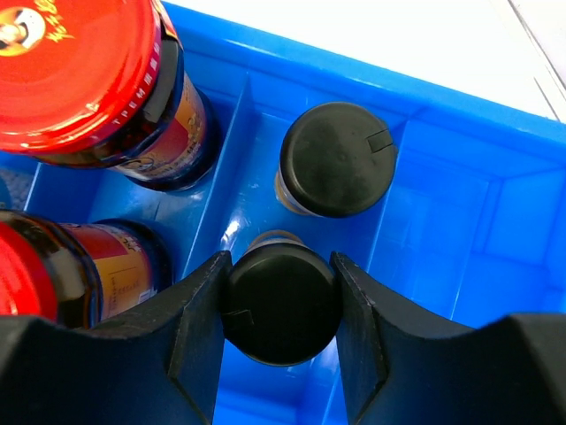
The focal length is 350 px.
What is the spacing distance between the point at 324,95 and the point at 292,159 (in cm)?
6.5

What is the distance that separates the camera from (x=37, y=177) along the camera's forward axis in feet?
0.539

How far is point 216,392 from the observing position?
0.386 ft

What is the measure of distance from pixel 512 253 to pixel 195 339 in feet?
0.583

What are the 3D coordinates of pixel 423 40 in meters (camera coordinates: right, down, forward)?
(0.098, -0.116, 0.235)

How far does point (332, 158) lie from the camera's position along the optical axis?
0.391ft

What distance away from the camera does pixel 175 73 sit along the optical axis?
0.112m

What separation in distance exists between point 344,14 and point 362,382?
0.760 ft

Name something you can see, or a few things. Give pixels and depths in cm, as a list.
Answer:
- red-lidded jar (80, 62): 8.8 cm
- tray (460, 204): 22.7 cm
- dark-capped jar (281, 304): 10.9 cm

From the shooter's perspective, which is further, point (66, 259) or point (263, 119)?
point (263, 119)

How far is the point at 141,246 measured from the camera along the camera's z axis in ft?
0.581

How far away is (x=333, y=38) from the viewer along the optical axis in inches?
9.18

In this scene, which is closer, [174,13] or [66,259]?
[66,259]

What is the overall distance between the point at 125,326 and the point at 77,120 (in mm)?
53

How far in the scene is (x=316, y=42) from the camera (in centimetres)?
23.3

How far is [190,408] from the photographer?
88mm

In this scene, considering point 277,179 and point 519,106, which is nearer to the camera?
point 277,179

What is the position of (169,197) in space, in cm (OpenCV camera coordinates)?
(-7.0, -0.8, 22.0)
